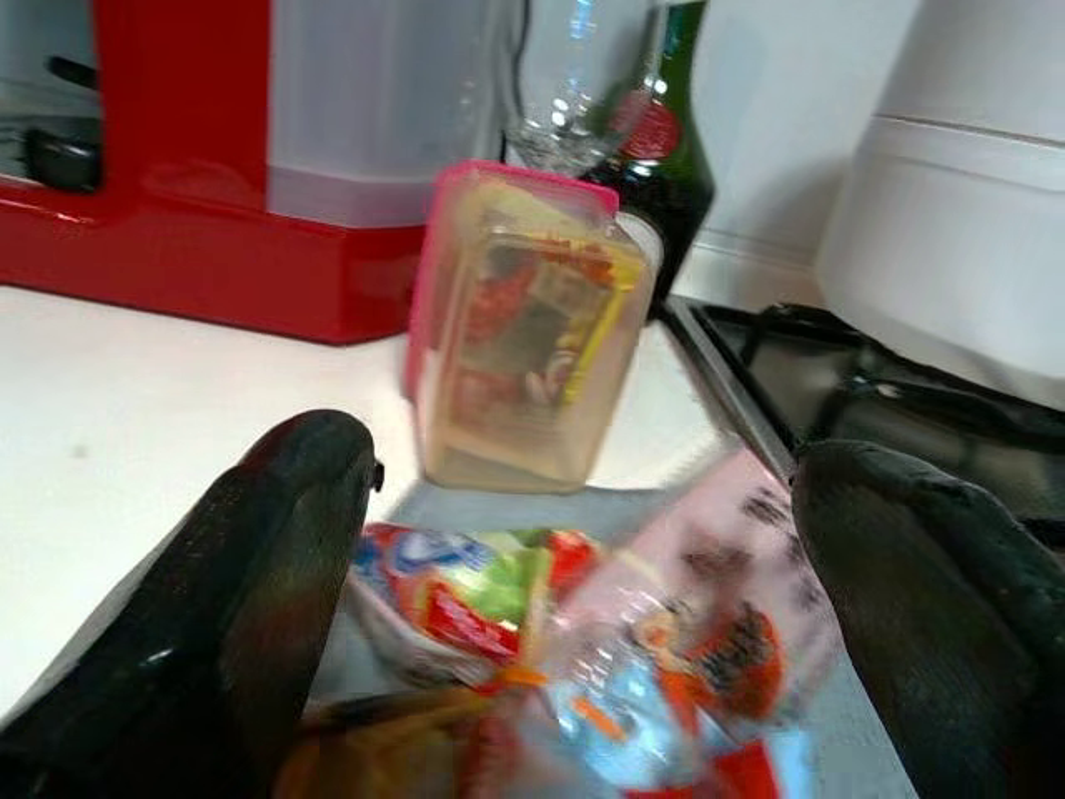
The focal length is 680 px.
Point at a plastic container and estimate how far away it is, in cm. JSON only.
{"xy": [534, 287], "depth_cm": 19.1}
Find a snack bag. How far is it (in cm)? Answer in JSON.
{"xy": [453, 603], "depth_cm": 14.2}
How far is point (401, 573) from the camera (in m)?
0.146
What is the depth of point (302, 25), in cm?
23.4
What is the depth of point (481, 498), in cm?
21.0
